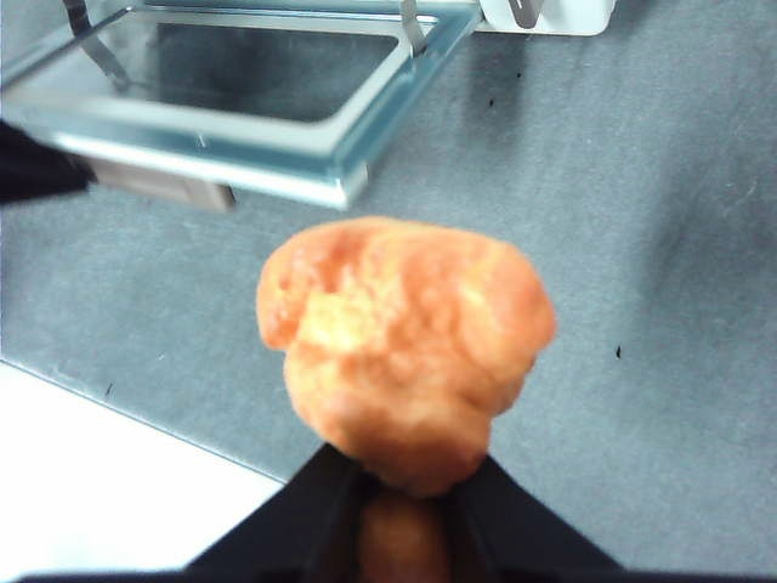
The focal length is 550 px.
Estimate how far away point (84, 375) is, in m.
0.41
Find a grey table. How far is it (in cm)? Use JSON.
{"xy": [631, 243], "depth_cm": 29.1}
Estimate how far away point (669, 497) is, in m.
0.27
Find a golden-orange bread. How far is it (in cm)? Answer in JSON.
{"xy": [401, 341], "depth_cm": 8.6}
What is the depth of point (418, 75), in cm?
26.5
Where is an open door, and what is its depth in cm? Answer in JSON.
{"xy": [244, 159], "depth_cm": 21.8}
